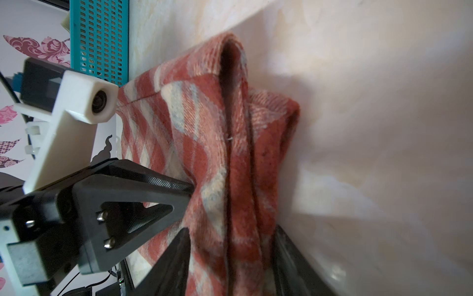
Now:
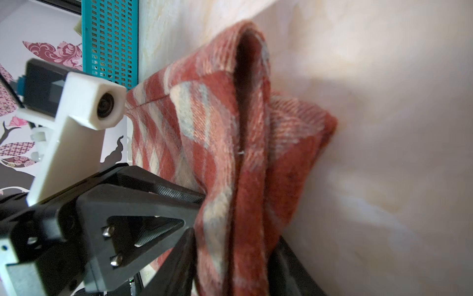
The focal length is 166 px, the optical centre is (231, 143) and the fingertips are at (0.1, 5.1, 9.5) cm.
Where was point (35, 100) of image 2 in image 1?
[31, 96]
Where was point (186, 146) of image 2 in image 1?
[177, 138]
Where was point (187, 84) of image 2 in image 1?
[179, 83]
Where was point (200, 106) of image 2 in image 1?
[190, 102]
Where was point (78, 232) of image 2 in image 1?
[74, 217]
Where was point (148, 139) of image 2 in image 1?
[138, 136]
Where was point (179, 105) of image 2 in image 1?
[171, 101]
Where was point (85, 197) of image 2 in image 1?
[81, 185]
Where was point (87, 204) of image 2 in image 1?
[82, 191]
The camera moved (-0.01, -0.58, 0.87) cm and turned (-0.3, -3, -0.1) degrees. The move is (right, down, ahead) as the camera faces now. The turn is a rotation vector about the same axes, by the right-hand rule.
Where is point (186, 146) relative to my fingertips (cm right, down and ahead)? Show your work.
In image 1: (177, 138)
Lens distortion: small
Corrected for the turn = (177, 138) rotated by (0.3, 3, 0.1) degrees = (186, 137)
Parallax in y = 137 - 146 = -9 px, too small to triangulate
Estimated depth ≈ 12.0 cm
Right of the camera = (x - centre x) · depth / focal length = (186 - 231) · 12.0 / 166 = -3.3 cm
Down from the camera = (y - centre y) · depth / focal length = (146 - 143) · 12.0 / 166 = 0.2 cm
From the fingertips = (right, down, depth) - fingertips = (-3.3, 0.2, 12.0) - (0.1, 5.1, 9.5) = (-3.4, -4.9, 2.5) cm
If I closed now, would that point be between the fingertips? no
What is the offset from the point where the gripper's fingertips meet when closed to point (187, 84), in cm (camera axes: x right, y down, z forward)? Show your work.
In image 1: (179, 83)
Lens distortion: small
Corrected for the turn = (179, 83) rotated by (0.3, 3, 0.1) degrees = (188, 83)
Parallax in x = 188 - 187 = 1 px, too small to triangulate
Estimated depth ≈ 9.2 cm
Right of the camera ≈ -2.4 cm
Down from the camera ≈ -3.1 cm
From the fingertips = (right, down, depth) - fingertips = (-2.4, -3.1, 9.2) - (0.1, 5.1, 9.5) = (-2.5, -8.2, -0.3) cm
If I closed now, would that point be between the fingertips? no
